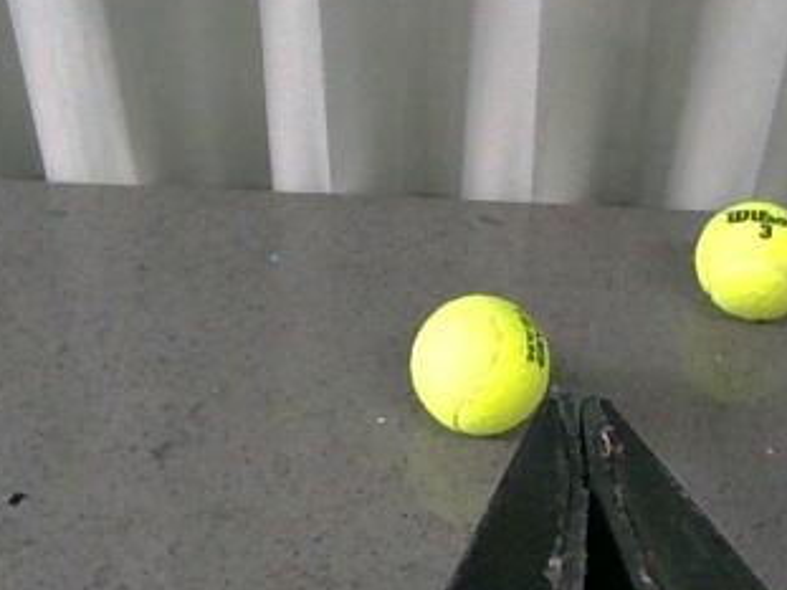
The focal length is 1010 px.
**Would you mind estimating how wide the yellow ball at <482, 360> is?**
6.5 cm

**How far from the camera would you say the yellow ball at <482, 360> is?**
46.6 cm

